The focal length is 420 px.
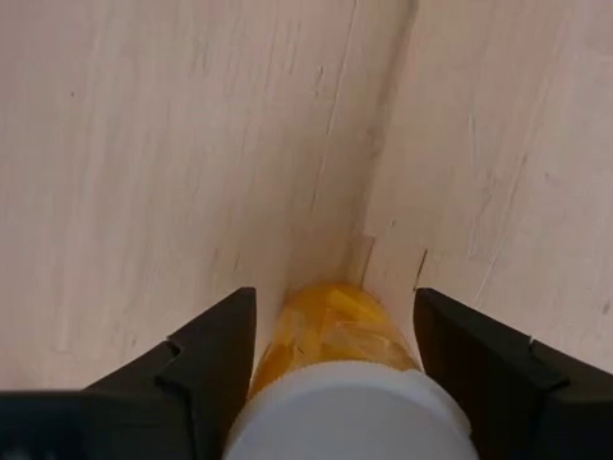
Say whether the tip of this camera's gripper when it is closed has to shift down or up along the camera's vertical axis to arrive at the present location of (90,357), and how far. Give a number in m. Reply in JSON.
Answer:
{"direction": "down", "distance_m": 0.023}

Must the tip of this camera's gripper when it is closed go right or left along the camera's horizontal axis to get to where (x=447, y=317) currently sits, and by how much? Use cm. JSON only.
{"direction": "right", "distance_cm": 2.0}

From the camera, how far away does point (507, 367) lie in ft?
0.221

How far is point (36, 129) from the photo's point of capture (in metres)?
0.126

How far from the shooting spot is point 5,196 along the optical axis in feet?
0.424

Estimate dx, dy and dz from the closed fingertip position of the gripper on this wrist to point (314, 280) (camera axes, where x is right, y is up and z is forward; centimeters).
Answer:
(-0.7, 0.3, 2.2)

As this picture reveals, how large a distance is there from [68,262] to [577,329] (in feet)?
0.540

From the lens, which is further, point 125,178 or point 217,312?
point 125,178

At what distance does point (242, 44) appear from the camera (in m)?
0.120

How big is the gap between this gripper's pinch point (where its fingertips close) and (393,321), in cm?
3.1

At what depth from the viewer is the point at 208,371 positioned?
0.066 m

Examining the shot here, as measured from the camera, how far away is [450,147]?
123 mm

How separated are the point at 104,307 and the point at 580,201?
0.153m

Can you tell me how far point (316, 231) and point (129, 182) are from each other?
60mm

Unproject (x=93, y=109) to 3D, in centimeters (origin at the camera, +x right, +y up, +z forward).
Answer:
(-6.4, 3.7, 12.4)

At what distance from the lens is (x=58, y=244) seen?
0.430ft

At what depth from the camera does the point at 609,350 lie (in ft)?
0.433

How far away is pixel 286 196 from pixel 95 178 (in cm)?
6.0

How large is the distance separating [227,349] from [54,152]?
0.093 metres

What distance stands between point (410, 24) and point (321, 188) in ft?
0.174

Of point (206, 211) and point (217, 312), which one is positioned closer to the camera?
point (217, 312)

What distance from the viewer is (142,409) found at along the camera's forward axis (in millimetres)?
44

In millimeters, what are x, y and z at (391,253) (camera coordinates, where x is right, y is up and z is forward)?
(26, -7, 129)

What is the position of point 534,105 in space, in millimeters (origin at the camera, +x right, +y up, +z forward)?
(66, 36, 121)

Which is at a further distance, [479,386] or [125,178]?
[125,178]
